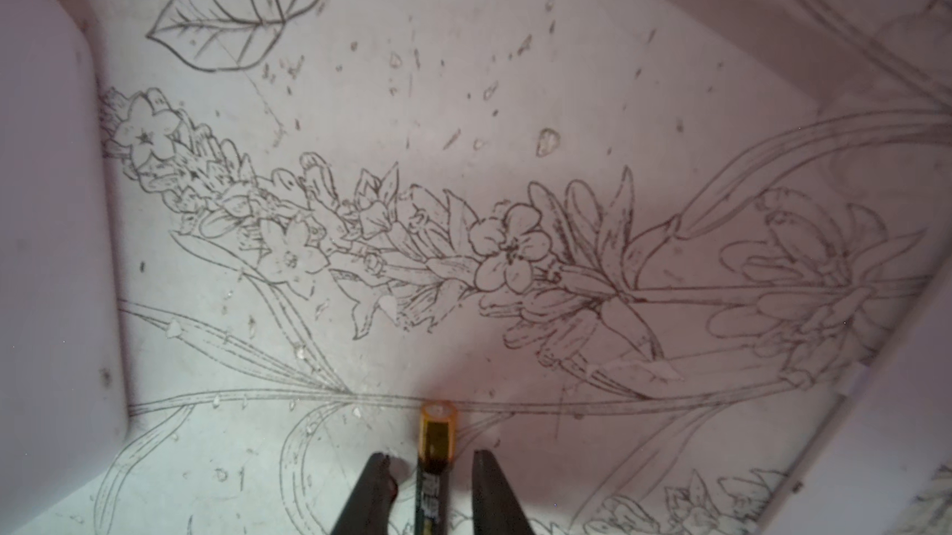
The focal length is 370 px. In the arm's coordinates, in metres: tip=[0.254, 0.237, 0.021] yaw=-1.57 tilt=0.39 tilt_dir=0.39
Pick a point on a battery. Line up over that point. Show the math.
Battery: pixel (433, 490)
Spot straight below the gripper: (434, 461)
Gap right in the image ≈ -0.001 m
Gap up in the image ≈ -0.008 m
Image right, in the arm's axes = (cos(yaw), sin(yaw)) = (cos(-1.57), sin(-1.57)) = (0.001, -1.000)
Image up, in the arm's axes = (-sin(yaw), cos(yaw)) = (1.000, 0.001)
Move = gap right × image right + gap up × image up = -0.001 × (0.001, -1.000) + (-0.008) × (1.000, 0.001) = (-0.008, 0.001) m
Goal = tip + move = (0.254, 0.237) + (-0.008, 0.001) = (0.246, 0.238) m
Length of the move = √((-0.008)² + 0.001²) = 0.008 m
Lined up before the move (within 0.02 m)? 0.008 < 0.02, so yes
